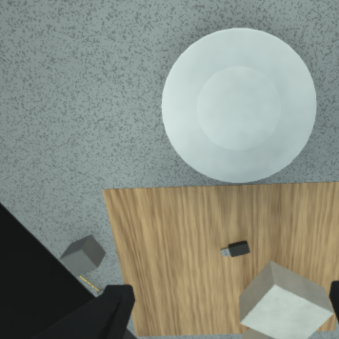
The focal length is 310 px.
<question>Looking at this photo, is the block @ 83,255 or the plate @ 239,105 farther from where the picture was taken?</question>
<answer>the block</answer>
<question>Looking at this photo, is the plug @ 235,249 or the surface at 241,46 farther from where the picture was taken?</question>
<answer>the plug @ 235,249</answer>
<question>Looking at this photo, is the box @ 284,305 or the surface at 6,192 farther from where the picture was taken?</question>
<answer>the surface at 6,192</answer>
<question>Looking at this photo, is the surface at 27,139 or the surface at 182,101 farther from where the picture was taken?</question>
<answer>the surface at 27,139</answer>
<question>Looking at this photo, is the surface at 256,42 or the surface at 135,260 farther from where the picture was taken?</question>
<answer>the surface at 135,260</answer>
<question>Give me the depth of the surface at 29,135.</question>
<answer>0.408 meters</answer>
